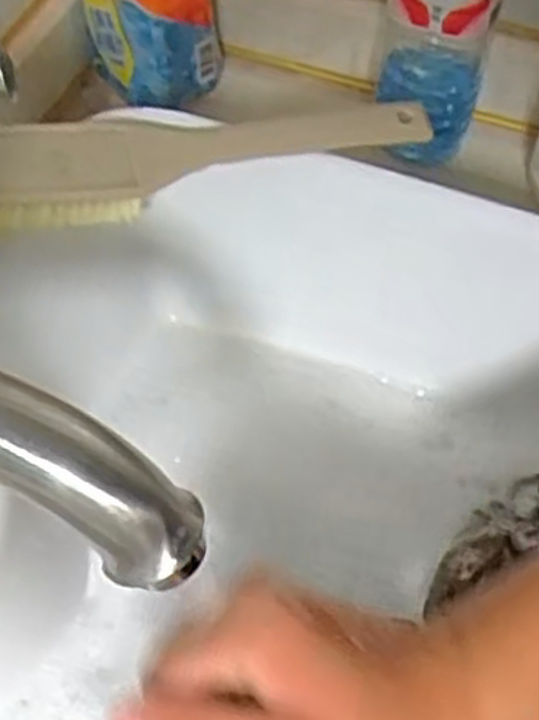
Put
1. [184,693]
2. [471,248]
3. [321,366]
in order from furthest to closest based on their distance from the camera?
[321,366] → [471,248] → [184,693]

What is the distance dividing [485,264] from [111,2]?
29.8cm

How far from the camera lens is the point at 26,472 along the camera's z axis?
0.23 m

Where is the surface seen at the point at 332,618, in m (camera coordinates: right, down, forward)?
(0.019, 0.077, 0.278)

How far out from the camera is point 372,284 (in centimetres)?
47.7

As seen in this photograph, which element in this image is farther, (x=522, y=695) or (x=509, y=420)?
(x=509, y=420)

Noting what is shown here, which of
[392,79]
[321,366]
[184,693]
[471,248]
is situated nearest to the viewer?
[184,693]

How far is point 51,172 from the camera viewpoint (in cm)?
42.0

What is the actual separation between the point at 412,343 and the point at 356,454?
6.4 cm

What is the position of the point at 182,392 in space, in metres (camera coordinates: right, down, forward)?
(-0.045, 0.018, 0.496)

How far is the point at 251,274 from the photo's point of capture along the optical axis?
1.630ft

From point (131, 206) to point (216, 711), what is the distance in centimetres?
24.8

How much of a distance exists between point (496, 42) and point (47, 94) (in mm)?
295

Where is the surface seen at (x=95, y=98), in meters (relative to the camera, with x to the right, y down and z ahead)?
(-0.122, -0.183, 0.675)

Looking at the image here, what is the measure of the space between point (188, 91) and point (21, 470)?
17.59 inches

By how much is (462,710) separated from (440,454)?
211 millimetres

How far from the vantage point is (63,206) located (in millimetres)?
421

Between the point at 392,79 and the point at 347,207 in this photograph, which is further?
the point at 392,79

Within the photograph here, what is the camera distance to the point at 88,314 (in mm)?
481

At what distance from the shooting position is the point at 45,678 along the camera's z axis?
1.347 feet

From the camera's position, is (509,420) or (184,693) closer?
(184,693)

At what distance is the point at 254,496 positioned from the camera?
454 millimetres

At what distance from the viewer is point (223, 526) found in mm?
446
